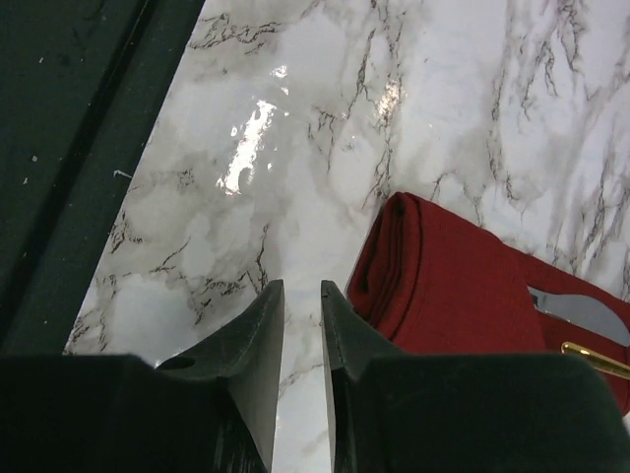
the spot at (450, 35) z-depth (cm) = 21.6
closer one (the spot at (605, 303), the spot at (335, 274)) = spot at (335, 274)
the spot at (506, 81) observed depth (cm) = 23.8
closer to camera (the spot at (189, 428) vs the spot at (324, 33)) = spot at (189, 428)
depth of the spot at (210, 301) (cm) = 17.4
